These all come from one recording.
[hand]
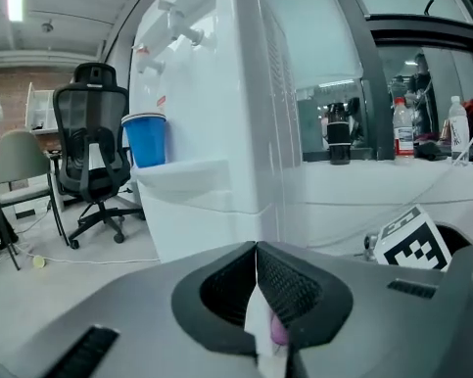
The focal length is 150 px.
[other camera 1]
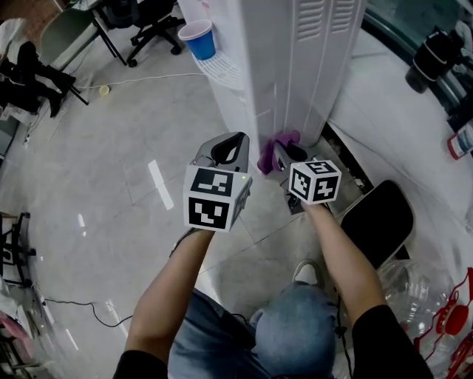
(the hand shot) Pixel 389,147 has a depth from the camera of 15.4 in.
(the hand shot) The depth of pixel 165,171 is 6.5 in.
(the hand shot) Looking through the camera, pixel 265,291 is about 3.7 in away.
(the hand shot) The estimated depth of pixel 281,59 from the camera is 8.8 in.
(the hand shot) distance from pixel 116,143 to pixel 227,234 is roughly 45.0 in
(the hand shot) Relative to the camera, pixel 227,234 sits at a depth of 6.9 in.
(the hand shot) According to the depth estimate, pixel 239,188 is 5.8 in from the camera.
